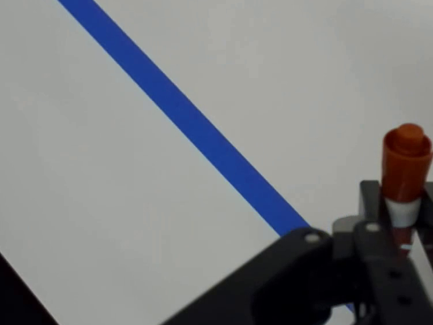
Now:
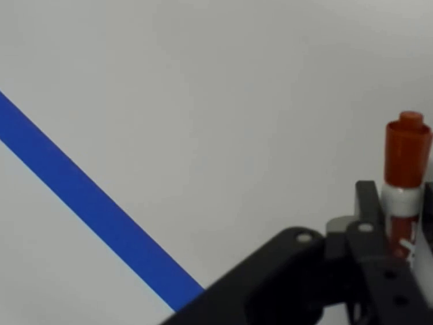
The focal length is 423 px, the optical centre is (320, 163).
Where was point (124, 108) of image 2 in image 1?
[227, 59]
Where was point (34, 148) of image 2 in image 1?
[158, 90]
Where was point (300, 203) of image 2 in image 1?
[355, 129]
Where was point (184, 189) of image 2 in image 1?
[268, 120]
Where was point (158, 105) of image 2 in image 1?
[252, 56]
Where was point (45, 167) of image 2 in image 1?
[165, 104]
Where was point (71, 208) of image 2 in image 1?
[183, 135]
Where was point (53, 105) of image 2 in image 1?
[174, 57]
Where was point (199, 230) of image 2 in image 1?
[278, 151]
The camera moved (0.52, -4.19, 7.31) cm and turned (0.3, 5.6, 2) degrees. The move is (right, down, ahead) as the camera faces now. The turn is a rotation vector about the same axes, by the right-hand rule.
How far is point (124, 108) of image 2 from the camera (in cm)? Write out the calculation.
Match in image 1: (227, 59)
Lens distortion: small
With the camera's turn undone = (227, 59) rotated by (-0.3, -5.6, -2) degrees = (179, 63)
Disparity in x = 179 - 124 = 55 px
Pixels from centre = 179 - 320 = -141 px
Depth = (focal length × move right - pixels from centre × move ahead) / disparity = (423 × 0.52 - (-141) × 7.31) / 55 = (219.96 - (-1030.71)) / 55 = 1250.67 / 55 = 22.7 cm
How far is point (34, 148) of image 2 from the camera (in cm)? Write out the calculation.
Match in image 1: (158, 90)
Lens distortion: small
With the camera's turn undone = (158, 90) rotated by (-0.3, -5.6, -2) degrees = (106, 96)
Disparity in x = 106 - 34 = 72 px
Pixels from centre = 106 - 320 = -214 px
Depth = (focal length × move right - pixels from centre × move ahead) / disparity = (423 × 0.52 - (-214) × 7.31) / 72 = (219.96 - (-1564.34)) / 72 = 1784.3 / 72 = 24.8 cm
